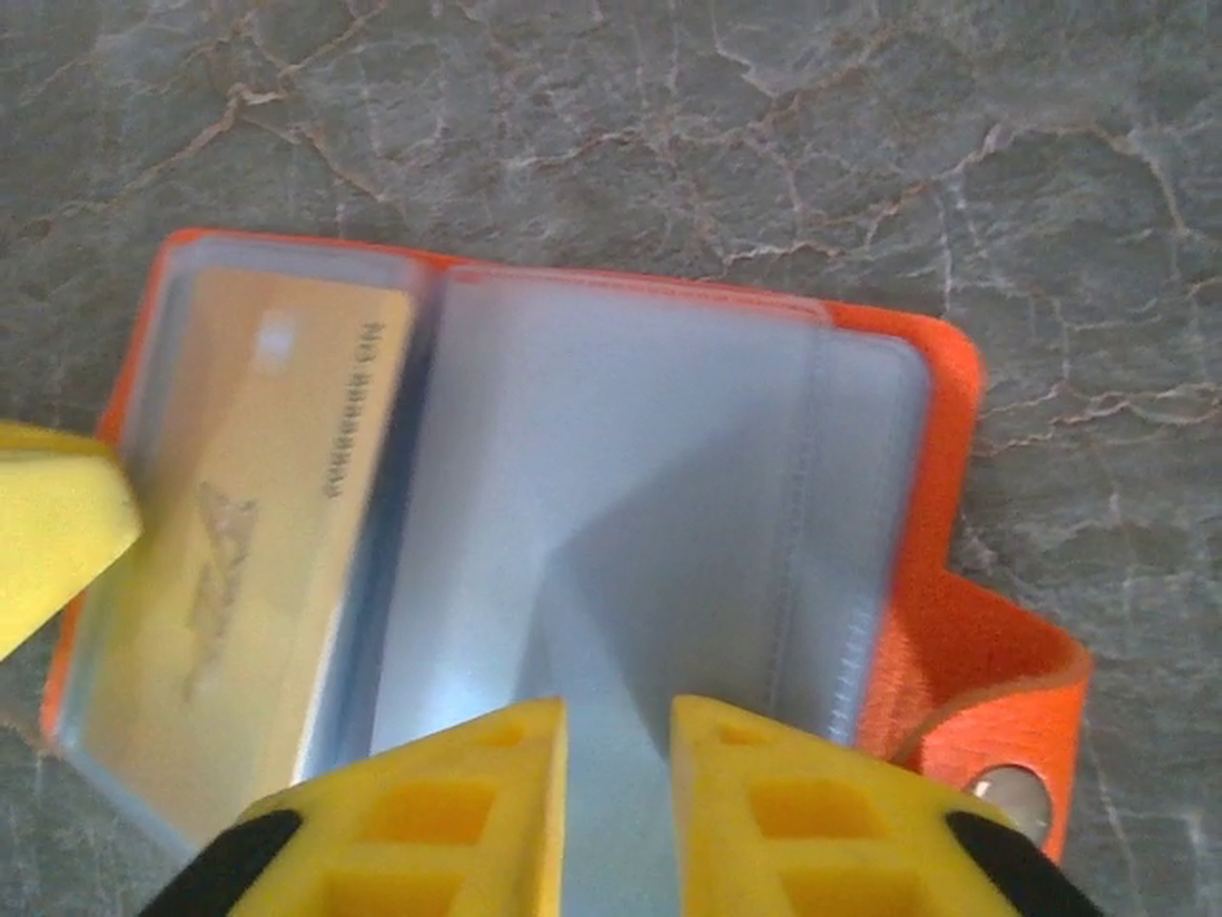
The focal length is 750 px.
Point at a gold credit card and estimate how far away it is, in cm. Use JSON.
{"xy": [256, 478], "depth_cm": 11.2}
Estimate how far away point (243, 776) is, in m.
0.11
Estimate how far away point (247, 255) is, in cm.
12.3
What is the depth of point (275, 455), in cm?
11.1
